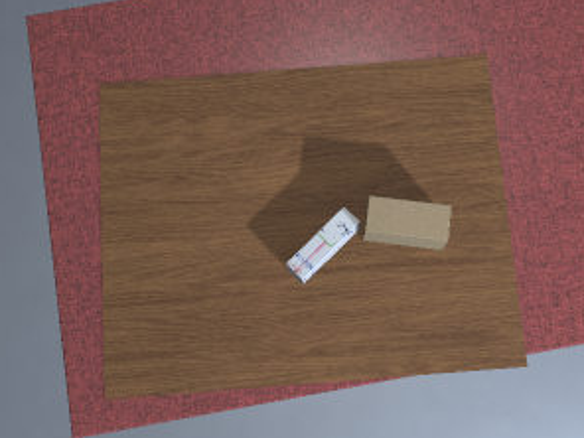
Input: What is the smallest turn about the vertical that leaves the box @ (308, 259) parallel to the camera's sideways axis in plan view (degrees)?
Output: 45°.
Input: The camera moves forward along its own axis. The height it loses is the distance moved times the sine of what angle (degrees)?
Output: 77°.
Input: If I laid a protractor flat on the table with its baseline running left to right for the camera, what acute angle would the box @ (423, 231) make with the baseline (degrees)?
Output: 8°.
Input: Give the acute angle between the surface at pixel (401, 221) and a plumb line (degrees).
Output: 90°.
